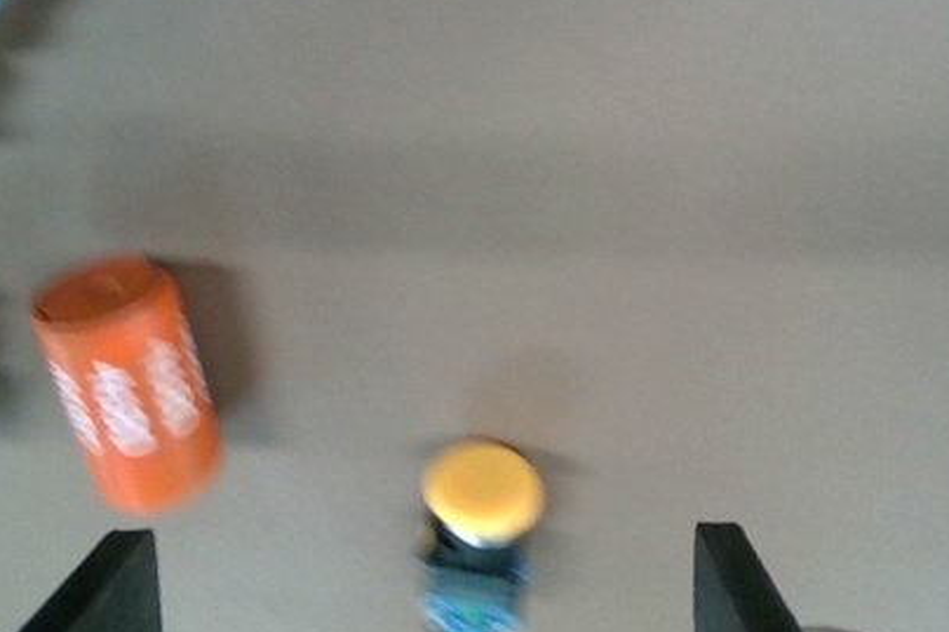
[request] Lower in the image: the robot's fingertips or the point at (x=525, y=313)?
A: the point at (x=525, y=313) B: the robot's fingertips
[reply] B: the robot's fingertips
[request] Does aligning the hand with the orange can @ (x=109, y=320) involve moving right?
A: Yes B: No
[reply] B: No
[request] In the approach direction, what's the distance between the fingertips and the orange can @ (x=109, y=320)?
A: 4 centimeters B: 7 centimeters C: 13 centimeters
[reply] C: 13 centimeters
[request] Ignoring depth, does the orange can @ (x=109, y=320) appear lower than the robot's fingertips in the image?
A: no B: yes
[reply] A: no
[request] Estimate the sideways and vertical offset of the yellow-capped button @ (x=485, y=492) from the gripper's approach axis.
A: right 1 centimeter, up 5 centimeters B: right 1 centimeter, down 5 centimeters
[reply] B: right 1 centimeter, down 5 centimeters
